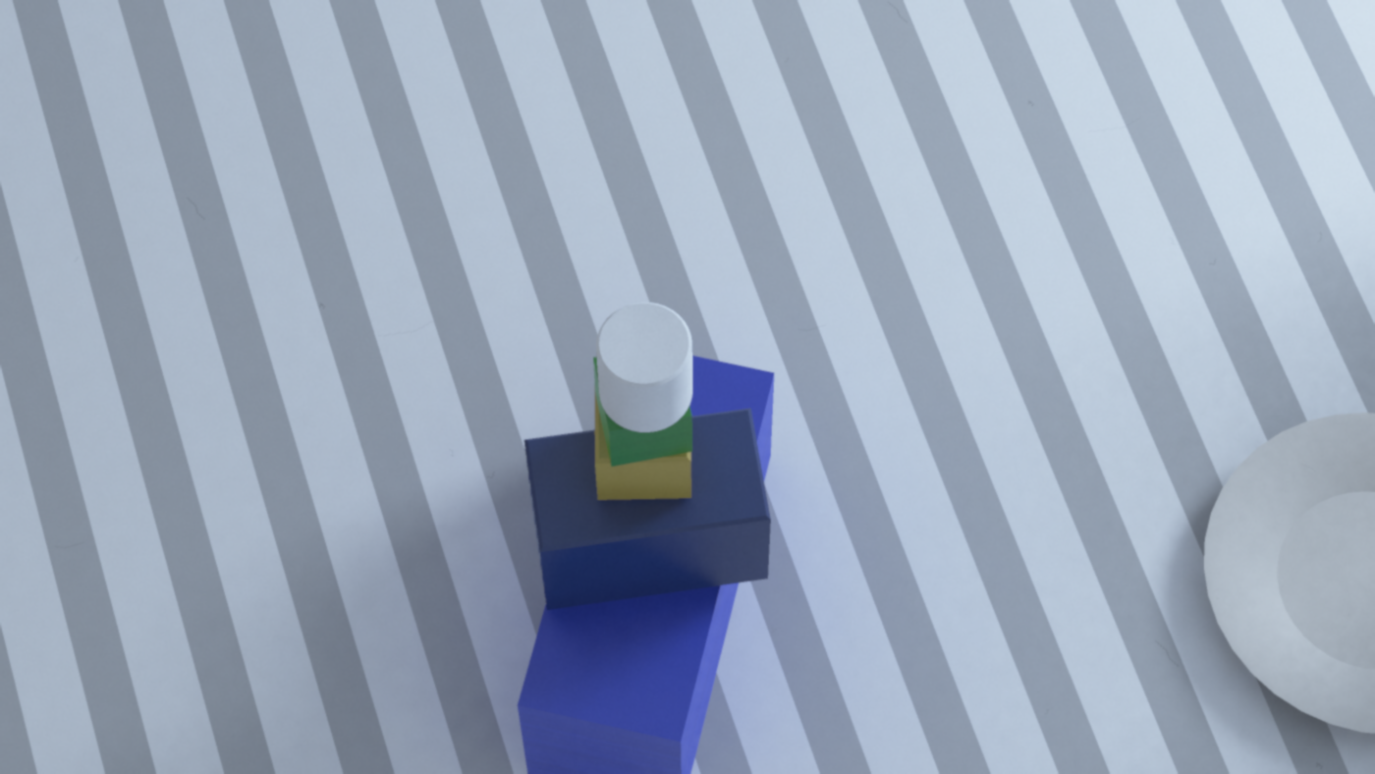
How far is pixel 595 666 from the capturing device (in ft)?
3.940

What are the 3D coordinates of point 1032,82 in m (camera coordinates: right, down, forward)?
(0.153, -0.135, 1.406)

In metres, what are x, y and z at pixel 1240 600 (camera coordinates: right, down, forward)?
(0.224, 0.087, 1.283)

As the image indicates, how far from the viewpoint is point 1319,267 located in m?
1.364

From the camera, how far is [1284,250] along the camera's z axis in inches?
53.86

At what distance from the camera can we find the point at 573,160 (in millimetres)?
1390

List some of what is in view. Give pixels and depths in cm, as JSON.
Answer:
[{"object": "block", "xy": [650, 530], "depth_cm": 116.1}]

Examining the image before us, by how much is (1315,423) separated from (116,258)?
516 millimetres

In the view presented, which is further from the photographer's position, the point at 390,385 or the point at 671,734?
the point at 390,385

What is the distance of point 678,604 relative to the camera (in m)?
1.212

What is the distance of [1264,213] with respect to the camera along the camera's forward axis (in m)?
1.376

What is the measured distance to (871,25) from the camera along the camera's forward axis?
55.90 inches

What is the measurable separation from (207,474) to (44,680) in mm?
109

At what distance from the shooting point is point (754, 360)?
134.6 cm

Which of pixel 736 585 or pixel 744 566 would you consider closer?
pixel 744 566

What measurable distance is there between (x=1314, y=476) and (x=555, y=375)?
0.320 m

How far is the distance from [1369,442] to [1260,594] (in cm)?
8.4
